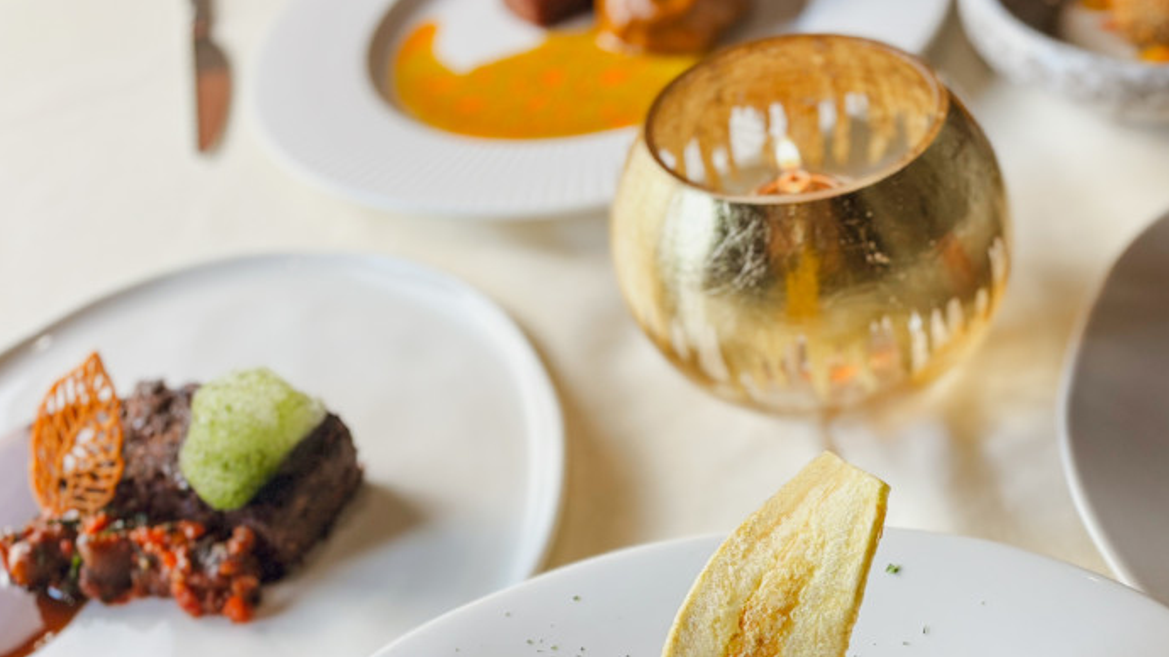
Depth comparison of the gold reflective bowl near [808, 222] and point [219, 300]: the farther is point [219, 300].
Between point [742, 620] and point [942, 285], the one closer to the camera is point [742, 620].
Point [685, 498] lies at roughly 60.7 cm from the camera.
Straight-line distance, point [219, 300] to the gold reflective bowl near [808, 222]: 25.7 cm.
